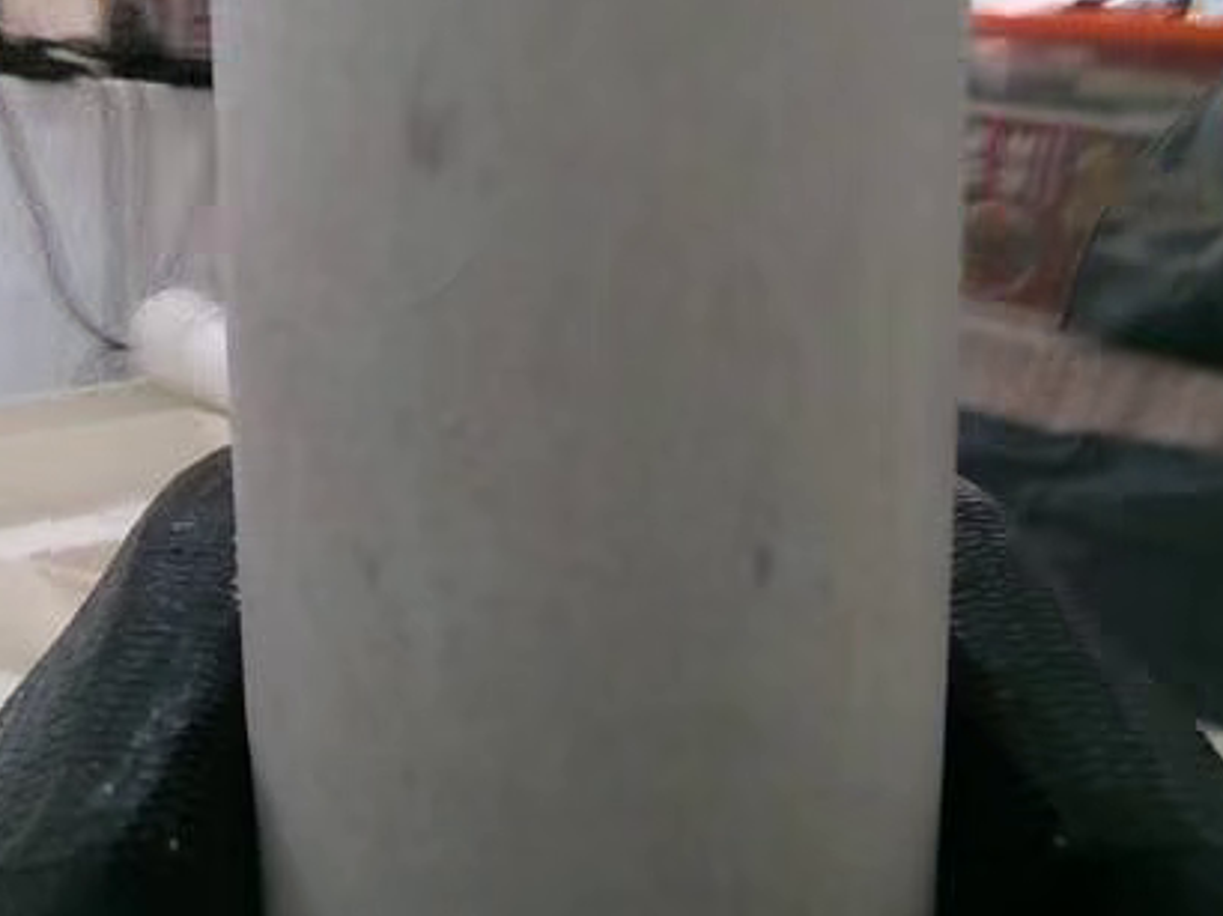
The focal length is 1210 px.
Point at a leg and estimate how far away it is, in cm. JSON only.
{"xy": [583, 353], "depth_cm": 5.3}
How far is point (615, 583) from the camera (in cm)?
5.3
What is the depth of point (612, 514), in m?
0.05
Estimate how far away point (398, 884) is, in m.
0.06
